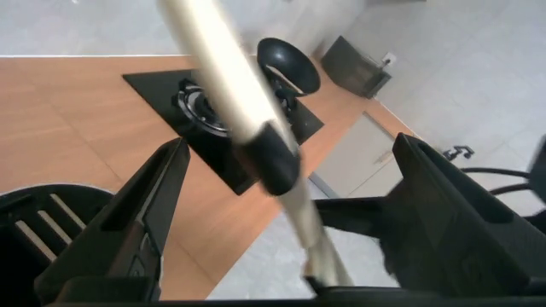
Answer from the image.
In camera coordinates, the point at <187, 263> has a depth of 460 mm.
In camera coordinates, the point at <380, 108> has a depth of 1930 mm.
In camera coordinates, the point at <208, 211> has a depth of 566 mm.
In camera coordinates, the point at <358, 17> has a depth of 1932 mm.
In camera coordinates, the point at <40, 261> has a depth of 196 mm.
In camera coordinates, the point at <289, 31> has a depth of 1360 mm.
